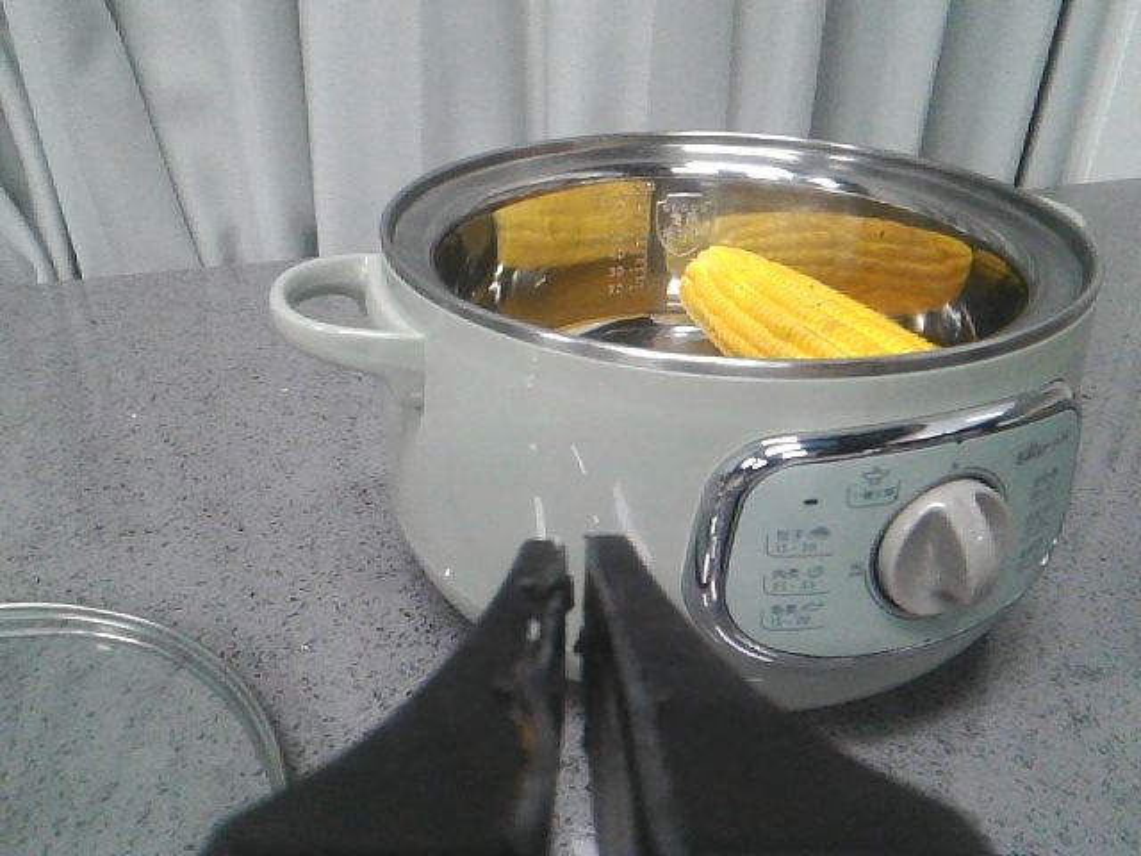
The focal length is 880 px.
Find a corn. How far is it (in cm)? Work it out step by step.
Pixel: (901, 268)
Endpoints: (716, 221), (962, 286)
Size in the image = √((962 - 716)² + (286 - 221)²) = 254 px
Real size ≈ 11.5 cm
Distance from the camera = focal length · real size / size in the image = 880 · 11.5 / 254 = 39.8 cm
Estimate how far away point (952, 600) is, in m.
0.240
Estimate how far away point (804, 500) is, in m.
0.225
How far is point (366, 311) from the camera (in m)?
0.300
